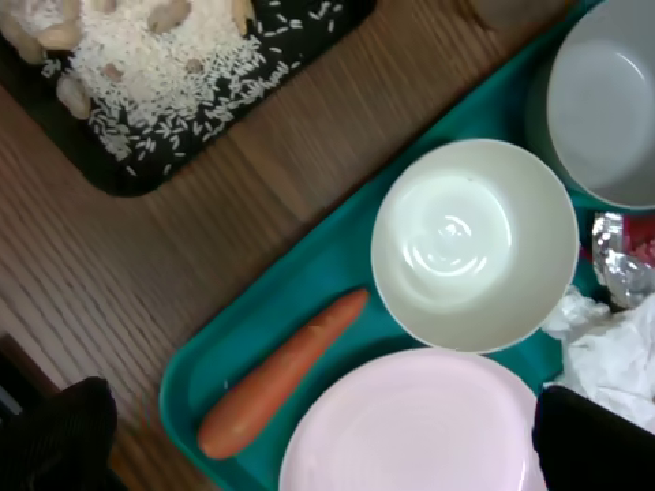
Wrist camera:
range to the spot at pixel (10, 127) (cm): 25.2
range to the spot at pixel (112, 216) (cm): 26.4
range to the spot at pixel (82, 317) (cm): 26.8
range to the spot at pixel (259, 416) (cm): 26.1
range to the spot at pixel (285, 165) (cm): 27.3
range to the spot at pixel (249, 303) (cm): 26.9
